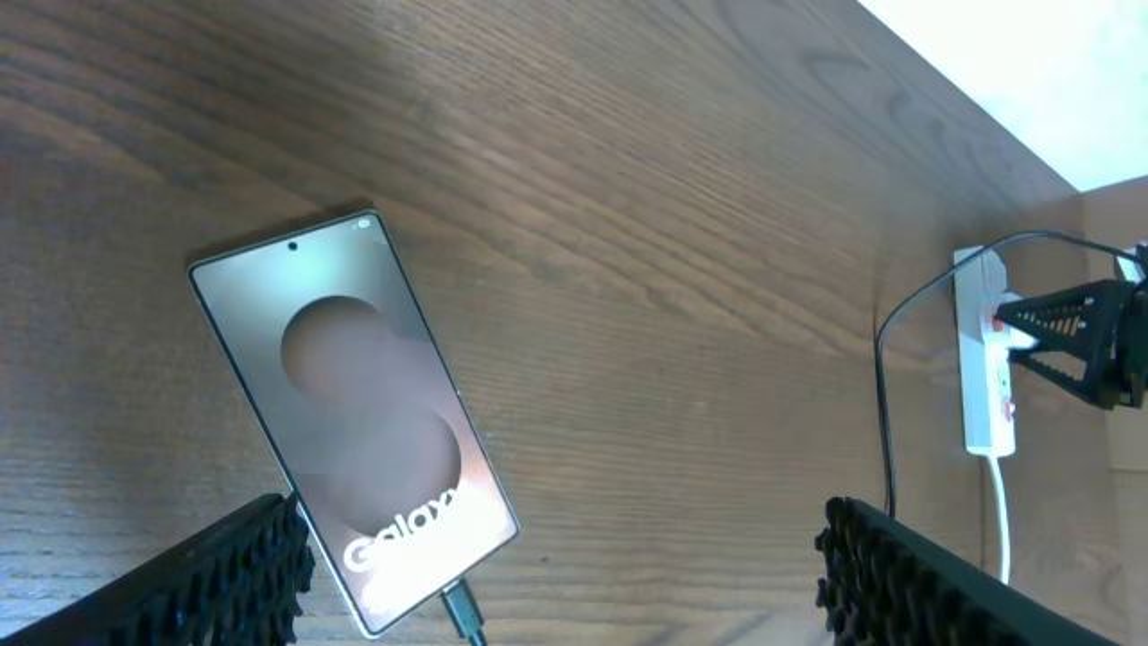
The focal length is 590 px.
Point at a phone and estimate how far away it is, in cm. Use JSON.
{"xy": [309, 304], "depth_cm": 23.6}
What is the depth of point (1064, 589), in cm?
65.8
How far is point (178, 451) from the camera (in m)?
0.211
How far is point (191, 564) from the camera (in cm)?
6.6
